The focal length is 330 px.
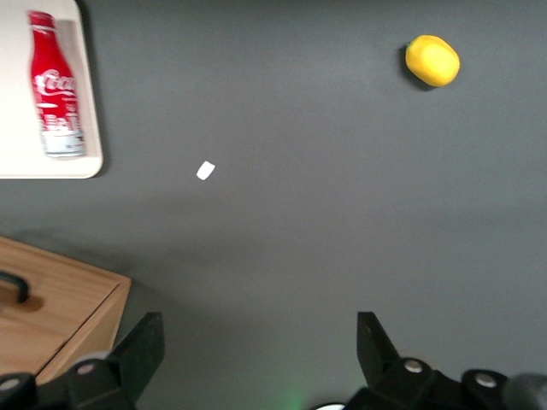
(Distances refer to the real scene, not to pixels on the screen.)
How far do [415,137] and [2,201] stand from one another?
0.67 m

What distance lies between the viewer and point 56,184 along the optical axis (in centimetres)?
52.7

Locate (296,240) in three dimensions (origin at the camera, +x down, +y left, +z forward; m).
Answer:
(0.060, -0.032, 0.563)

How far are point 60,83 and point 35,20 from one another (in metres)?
0.08

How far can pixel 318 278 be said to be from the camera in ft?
1.92

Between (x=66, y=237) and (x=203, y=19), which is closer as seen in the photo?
(x=203, y=19)

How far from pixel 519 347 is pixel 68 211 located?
2.850 feet

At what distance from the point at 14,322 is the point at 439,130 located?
2.131 ft

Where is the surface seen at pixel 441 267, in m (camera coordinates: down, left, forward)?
(0.112, -0.293, 0.586)

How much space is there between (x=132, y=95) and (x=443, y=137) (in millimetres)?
483

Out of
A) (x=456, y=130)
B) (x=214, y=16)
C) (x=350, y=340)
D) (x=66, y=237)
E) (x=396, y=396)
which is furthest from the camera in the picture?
(x=350, y=340)

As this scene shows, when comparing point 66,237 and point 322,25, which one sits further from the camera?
point 66,237

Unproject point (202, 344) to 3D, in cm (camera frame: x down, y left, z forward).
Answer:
(26.3, 14.1, 61.9)

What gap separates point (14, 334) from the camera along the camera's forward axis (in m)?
0.39

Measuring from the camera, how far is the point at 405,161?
0.53 m

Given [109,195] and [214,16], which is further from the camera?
[109,195]

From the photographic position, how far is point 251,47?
0.48 metres

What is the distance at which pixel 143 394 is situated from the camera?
0.65 m

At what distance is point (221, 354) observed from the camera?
2.053 feet

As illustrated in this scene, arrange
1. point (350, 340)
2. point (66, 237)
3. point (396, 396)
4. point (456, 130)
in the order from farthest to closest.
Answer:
point (350, 340)
point (66, 237)
point (456, 130)
point (396, 396)

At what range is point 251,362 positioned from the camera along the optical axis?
0.63 m

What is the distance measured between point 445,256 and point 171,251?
0.48 meters

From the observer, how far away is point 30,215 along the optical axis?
1.772 ft
